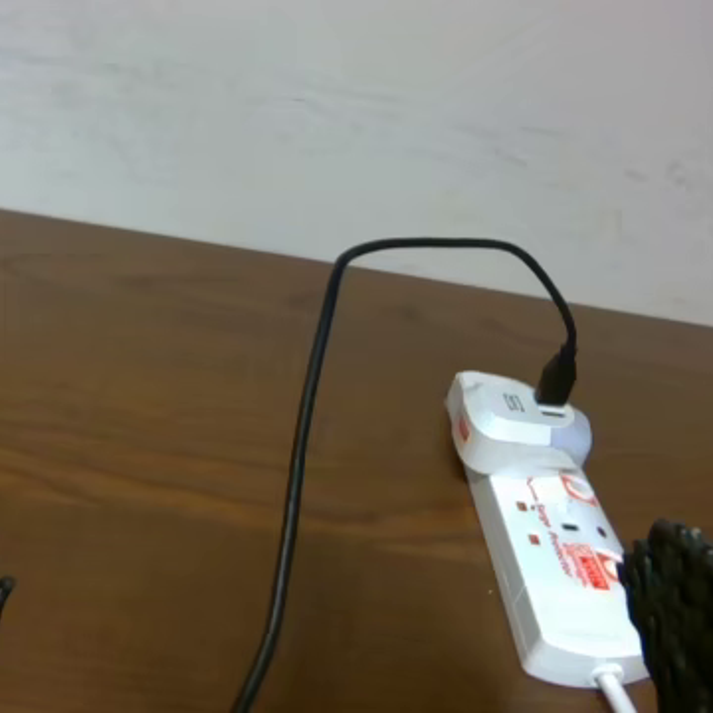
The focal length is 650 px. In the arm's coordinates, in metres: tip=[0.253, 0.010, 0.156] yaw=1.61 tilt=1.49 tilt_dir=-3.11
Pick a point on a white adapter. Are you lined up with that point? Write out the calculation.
White adapter: at (523, 442)
Spot straight below the gripper: below the image
Error right in the image ≈ 0.130 m
Error up in the image ≈ 0.206 m
Image right, in the arm's axes = (cos(yaw), sin(yaw)) = (cos(1.61), sin(1.61)) = (-0.039, 0.999)
Image up, in the arm's axes = (-sin(yaw), cos(yaw)) = (-0.999, -0.039)
Move = error right * image right + error up * image up = 0.130 * (-0.039, 0.999) + 0.206 * (-0.999, -0.039) = (-0.211, 0.122) m
Goal = tip + move = (0.253, 0.010) + (-0.211, 0.122) = (0.042, 0.132) m
Length of the move = sqrt((-0.211)^2 + 0.122^2) = 0.244 m
Lined up (within 0.02 m)? 0.244 >= 0.02, so no
